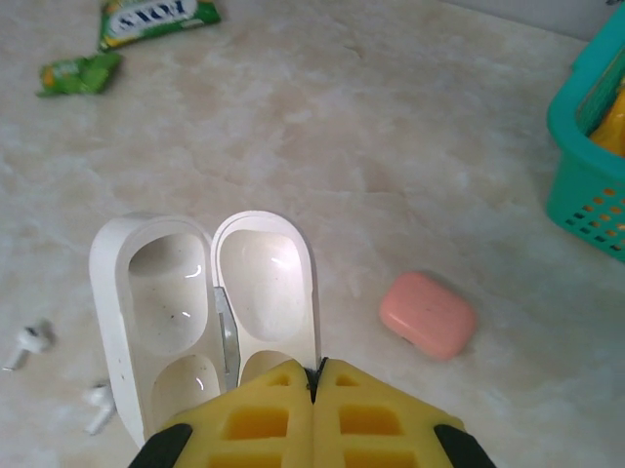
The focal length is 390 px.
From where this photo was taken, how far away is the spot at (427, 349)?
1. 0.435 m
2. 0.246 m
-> 2
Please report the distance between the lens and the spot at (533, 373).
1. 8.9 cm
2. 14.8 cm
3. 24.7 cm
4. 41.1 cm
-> 3
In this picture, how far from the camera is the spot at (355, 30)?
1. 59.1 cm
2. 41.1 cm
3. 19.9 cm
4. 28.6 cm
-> 2
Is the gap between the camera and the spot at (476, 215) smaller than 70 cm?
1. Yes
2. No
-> 1
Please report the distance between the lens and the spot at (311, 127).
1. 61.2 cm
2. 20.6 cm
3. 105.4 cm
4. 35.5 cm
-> 4
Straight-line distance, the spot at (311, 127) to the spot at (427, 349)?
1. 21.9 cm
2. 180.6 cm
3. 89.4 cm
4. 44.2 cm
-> 1
